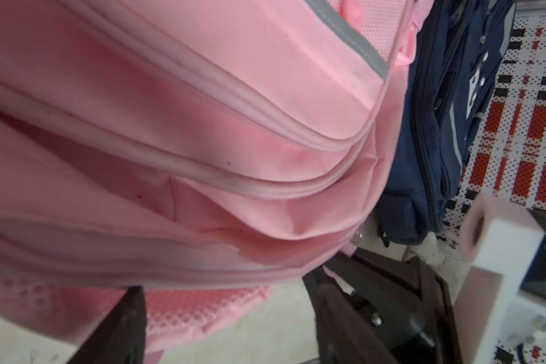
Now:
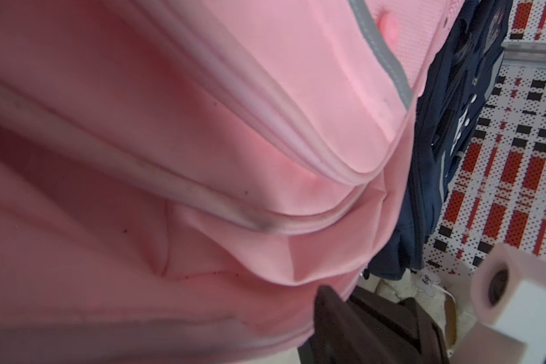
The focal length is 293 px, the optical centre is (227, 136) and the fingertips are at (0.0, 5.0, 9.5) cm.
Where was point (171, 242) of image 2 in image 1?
[176, 204]
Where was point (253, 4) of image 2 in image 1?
[205, 14]
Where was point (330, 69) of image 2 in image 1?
[287, 54]
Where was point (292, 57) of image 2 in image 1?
[247, 49]
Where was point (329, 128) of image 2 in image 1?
[292, 103]
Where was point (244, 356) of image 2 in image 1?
[242, 278]
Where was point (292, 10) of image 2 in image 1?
[241, 12]
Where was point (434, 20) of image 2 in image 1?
out of view
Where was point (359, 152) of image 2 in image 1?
[331, 121]
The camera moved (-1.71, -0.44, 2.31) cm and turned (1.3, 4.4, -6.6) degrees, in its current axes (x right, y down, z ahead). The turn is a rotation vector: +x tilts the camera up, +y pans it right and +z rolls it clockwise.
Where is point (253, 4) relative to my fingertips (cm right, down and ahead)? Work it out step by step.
In image 1: (205, 14)
Lens distortion: small
With the camera's turn undone = (205, 14) rotated by (-1.3, -4.4, 6.6) degrees = (196, 18)
Disparity in x = 196 − 253 = -57 px
Pixels from centre = 196 − 227 = -31 px
Depth = (focal length × move right − pixels from centre × move ahead) ÷ disparity = (293 × (-1.71) − (-31) × 2.31) ÷ (-57) = (-501.03 − (-71.61)) ÷ (-57) = -429.42 ÷ (-57) = 7.5 cm
Right of the camera ≈ 0.7 cm
Down from the camera ≈ -3.2 cm
Offset = (right, down, depth) − fingertips = (0.7, -3.2, 7.5) − (0.0, 5.0, 9.5) = (0.7, -8.2, -2.0) cm
Between the fingers? no
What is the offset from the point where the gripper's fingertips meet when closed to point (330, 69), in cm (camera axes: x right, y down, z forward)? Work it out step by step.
In image 1: (287, 54)
Lens distortion: small
With the camera's turn undone = (287, 54) rotated by (-1.3, -4.4, 6.6) degrees = (272, 68)
Disparity in x = 272 − 330 = -58 px
Pixels from centre = 272 − 227 = 45 px
Depth = (focal length × move right − pixels from centre × move ahead) ÷ disparity = (293 × (-1.71) − 45 × 2.31) ÷ (-58) = (-501.03 − 103.95) ÷ (-58) = -604.98 ÷ (-58) = 10.4 cm
Right of the camera ≈ 3.7 cm
Down from the camera ≈ -2.2 cm
Offset = (right, down, depth) − fingertips = (3.7, -2.2, 10.4) − (0.0, 5.0, 9.5) = (3.7, -7.2, 0.9) cm
Between the fingers? no
